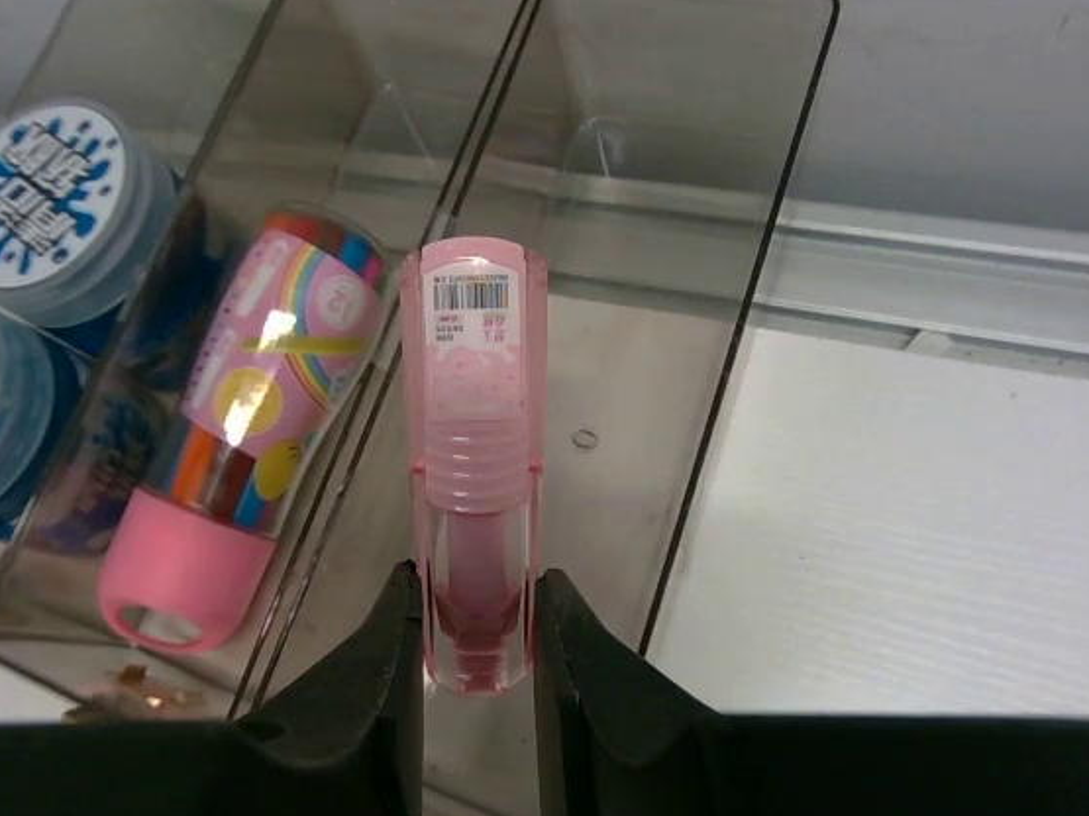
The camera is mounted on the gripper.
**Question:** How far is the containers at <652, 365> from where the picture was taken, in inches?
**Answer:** 9.3 in

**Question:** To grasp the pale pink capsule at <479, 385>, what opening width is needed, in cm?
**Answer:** 2.4 cm

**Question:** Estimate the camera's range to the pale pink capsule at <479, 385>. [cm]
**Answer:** 13.8 cm

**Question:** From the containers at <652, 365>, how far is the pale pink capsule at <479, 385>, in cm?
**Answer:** 11.1 cm

